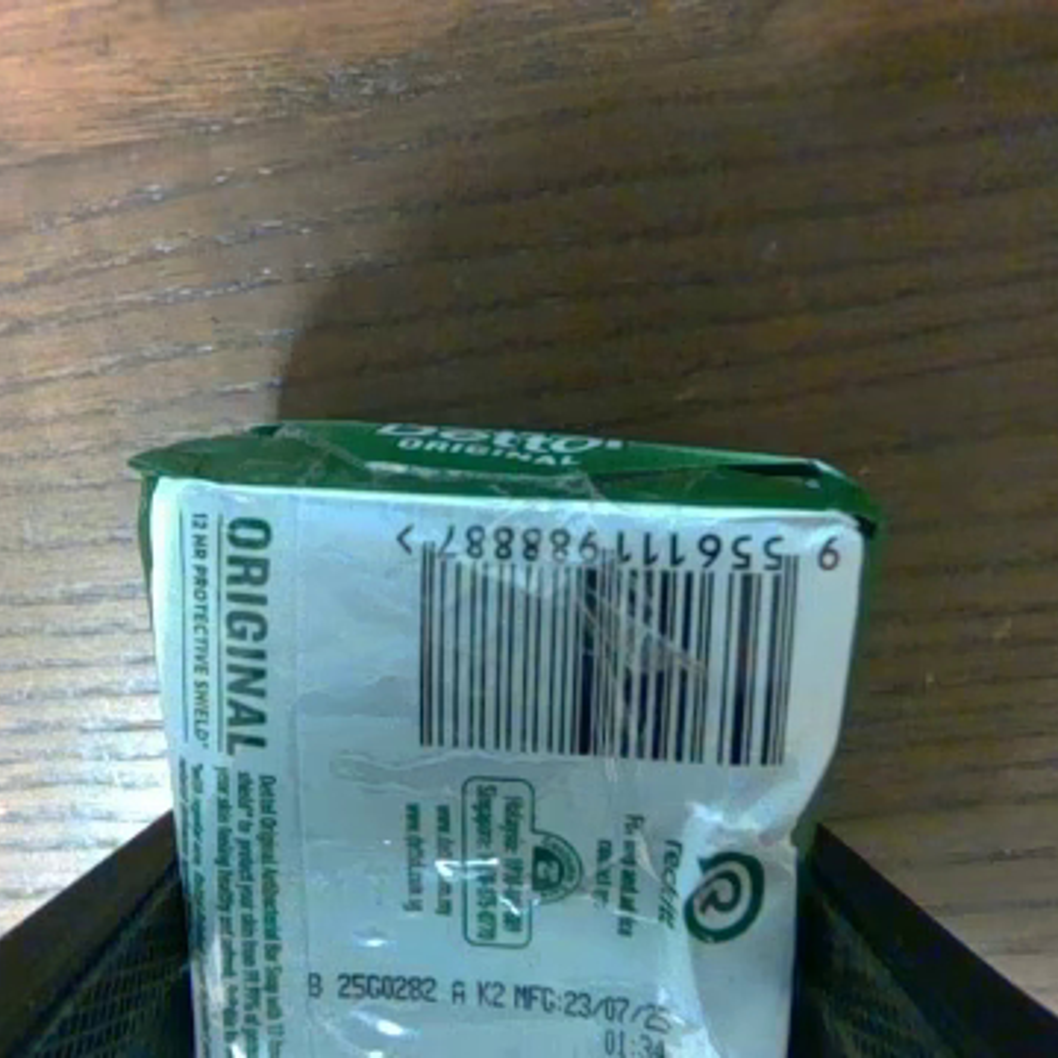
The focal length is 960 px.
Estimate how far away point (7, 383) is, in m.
0.101
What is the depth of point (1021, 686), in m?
0.094
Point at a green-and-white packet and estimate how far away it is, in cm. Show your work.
Pixel: (509, 692)
Opposite edges: (168, 739), (836, 739)
Apparent size = 836 - 168 = 668 px
Actual size ≈ 4.7 cm
Depth = focal length × actual size / apparent size = 960 × 4.7 / 668 = 6.8 cm
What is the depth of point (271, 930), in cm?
7.1
